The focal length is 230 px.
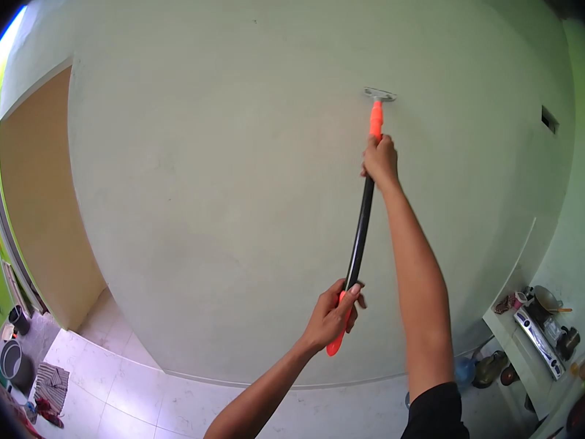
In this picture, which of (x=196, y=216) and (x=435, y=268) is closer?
(x=435, y=268)

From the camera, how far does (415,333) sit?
26.7 cm

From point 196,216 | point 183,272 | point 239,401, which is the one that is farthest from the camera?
point 183,272

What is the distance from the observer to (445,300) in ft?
0.879

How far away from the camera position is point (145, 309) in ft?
2.731

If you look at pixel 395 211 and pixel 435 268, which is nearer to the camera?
pixel 435 268

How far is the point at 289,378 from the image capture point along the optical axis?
0.306 metres

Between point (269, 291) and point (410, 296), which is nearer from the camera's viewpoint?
point (410, 296)

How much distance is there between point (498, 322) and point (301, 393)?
1.481 meters

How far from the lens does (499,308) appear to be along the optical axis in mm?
934

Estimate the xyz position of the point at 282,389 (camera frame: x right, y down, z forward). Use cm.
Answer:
(-1.8, 28.5, 29.8)

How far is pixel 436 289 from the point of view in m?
0.275

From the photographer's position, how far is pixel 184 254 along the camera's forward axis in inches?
28.36

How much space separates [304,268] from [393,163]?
50.1 cm

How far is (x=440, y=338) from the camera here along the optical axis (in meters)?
0.237

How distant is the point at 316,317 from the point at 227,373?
126.9cm

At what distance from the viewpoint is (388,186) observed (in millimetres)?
366

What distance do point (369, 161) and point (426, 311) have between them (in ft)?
0.925

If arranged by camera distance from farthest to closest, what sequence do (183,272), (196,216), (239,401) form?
(183,272) → (196,216) → (239,401)

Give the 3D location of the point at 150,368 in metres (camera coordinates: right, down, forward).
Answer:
(-1.096, 1.143, 1.184)

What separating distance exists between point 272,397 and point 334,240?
533mm

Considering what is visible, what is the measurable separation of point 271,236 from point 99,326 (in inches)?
95.75

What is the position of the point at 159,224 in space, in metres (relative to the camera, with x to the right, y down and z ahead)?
(-0.450, 0.016, 0.669)
